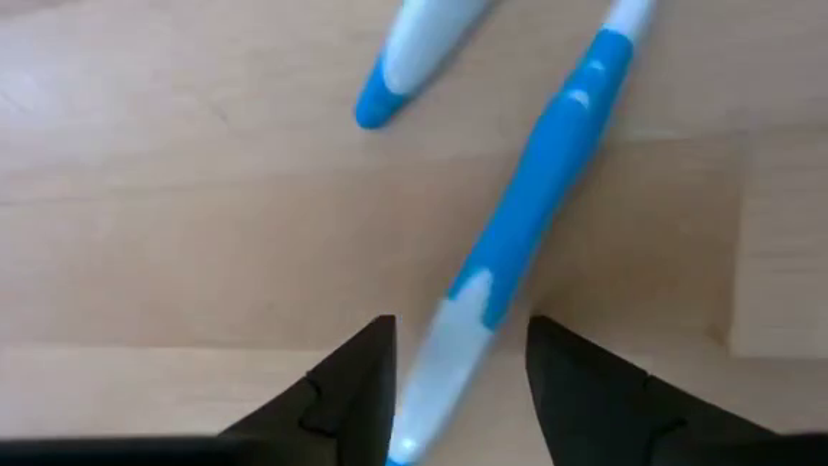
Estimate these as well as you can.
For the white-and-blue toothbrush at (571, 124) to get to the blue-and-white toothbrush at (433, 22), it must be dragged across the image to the left.
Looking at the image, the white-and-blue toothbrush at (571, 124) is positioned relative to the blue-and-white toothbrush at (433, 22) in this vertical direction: down.
